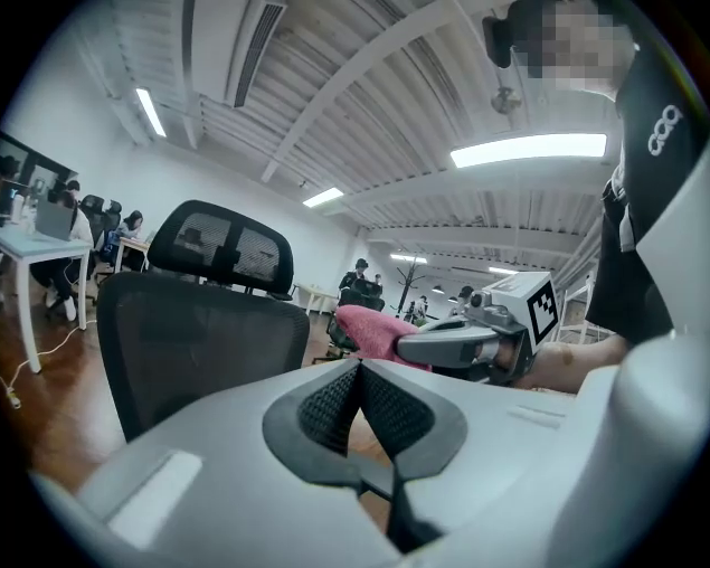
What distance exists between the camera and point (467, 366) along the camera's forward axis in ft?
0.454

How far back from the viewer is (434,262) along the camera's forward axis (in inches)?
188.90

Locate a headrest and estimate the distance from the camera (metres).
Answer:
[221, 249], 0.319 metres

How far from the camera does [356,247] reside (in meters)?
4.783

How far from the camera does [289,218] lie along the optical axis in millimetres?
3555

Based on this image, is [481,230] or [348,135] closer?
[348,135]

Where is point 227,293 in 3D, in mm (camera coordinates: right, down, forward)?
(-289, 23, 331)

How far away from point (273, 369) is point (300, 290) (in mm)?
3907

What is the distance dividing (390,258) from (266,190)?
12.120 feet

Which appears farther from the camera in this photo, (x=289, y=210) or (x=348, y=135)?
(x=289, y=210)

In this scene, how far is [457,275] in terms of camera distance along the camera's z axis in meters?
4.563

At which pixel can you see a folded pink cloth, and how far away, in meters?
(371, 330), 0.160 meters

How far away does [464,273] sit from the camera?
14.378 feet

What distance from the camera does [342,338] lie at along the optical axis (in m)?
1.836

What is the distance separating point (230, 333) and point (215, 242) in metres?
0.207

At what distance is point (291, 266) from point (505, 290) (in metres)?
0.431

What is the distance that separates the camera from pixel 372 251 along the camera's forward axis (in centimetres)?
499.8

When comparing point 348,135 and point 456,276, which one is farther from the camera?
point 456,276

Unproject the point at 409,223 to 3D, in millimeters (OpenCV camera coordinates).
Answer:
(1303, -1450, 3762)
